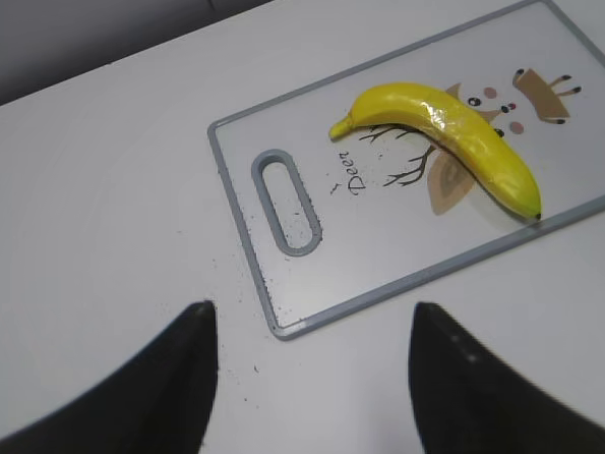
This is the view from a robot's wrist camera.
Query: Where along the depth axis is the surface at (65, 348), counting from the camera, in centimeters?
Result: 44cm
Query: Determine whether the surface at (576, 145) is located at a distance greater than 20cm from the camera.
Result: Yes
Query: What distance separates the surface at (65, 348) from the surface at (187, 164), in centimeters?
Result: 20cm
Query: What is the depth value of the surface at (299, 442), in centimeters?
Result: 37cm
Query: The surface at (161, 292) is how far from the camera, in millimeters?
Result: 440mm
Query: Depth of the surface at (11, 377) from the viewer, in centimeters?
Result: 44cm
